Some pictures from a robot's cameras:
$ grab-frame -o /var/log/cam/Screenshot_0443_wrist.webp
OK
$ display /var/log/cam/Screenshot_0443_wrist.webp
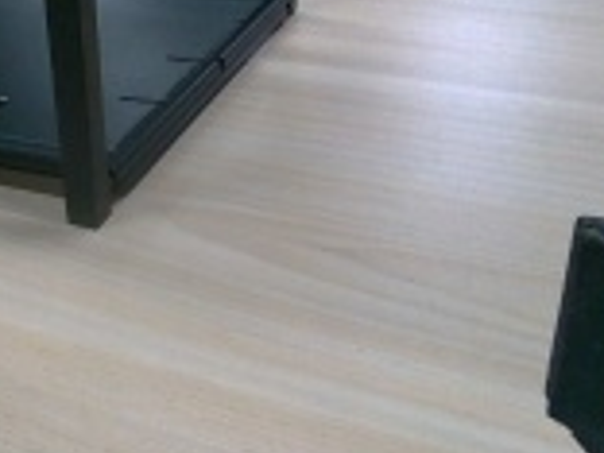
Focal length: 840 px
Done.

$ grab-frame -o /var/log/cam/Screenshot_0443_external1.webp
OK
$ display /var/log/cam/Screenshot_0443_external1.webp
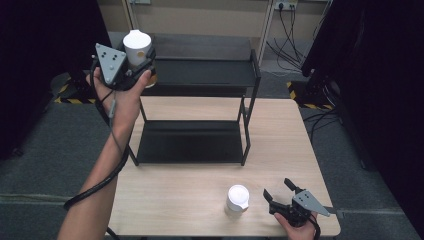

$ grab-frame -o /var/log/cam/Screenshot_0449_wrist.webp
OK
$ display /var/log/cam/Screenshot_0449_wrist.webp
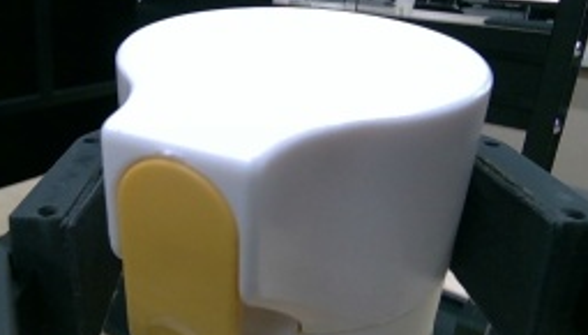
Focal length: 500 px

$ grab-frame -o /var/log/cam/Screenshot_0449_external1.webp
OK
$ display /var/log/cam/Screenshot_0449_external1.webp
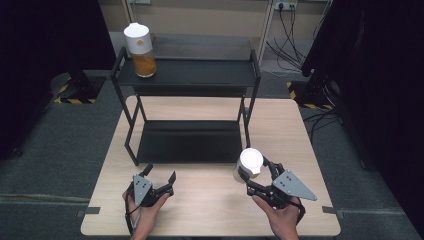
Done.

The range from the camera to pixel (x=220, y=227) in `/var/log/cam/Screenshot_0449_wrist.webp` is 0.061 m.
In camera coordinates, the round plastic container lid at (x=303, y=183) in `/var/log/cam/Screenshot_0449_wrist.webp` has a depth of 0.062 m.
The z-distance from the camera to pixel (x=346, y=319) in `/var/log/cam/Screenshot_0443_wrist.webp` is 0.266 m.
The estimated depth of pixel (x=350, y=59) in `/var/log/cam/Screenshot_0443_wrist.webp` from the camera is 0.460 m.
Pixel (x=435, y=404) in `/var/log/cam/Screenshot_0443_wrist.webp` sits 0.239 m from the camera.
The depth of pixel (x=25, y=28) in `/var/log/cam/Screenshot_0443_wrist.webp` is 0.444 m.
